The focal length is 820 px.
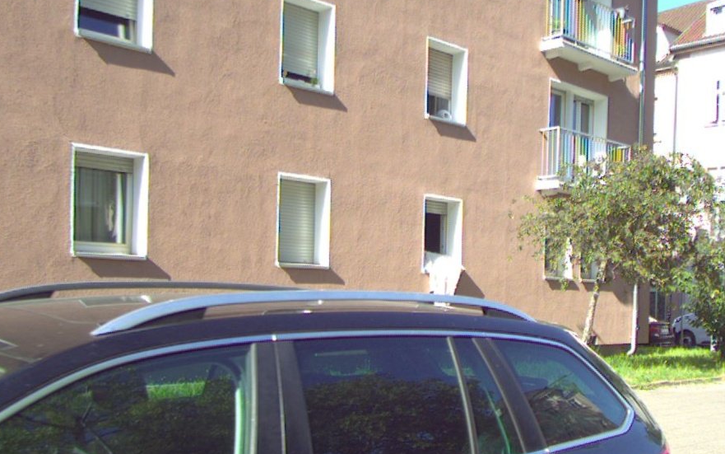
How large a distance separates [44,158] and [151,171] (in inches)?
59.1

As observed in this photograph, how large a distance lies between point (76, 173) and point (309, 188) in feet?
12.7

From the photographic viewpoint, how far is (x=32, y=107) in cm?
1029

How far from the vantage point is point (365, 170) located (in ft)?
46.3

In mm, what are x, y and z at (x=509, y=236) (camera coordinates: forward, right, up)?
(16629, 2963, -191)

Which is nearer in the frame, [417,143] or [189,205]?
[189,205]

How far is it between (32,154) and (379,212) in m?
6.01

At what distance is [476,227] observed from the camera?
16.0 metres

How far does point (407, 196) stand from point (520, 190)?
3.28 meters

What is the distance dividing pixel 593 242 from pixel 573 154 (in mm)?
3597

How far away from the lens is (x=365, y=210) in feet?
46.0

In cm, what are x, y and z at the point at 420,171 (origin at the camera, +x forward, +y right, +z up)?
(1499, 106, 95)

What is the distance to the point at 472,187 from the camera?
15927 mm

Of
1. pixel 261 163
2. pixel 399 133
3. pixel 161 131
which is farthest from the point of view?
pixel 399 133

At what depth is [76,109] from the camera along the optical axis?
10.7m

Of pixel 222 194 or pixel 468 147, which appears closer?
pixel 222 194

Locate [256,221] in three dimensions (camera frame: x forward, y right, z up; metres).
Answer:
(12.47, -1.63, 0.08)

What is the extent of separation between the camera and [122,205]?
11692 millimetres

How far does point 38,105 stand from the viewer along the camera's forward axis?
1033 cm

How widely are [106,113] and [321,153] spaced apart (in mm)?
3697

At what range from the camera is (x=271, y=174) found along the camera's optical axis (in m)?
12.7

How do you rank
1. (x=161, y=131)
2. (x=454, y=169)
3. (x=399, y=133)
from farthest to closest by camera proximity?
(x=454, y=169)
(x=399, y=133)
(x=161, y=131)
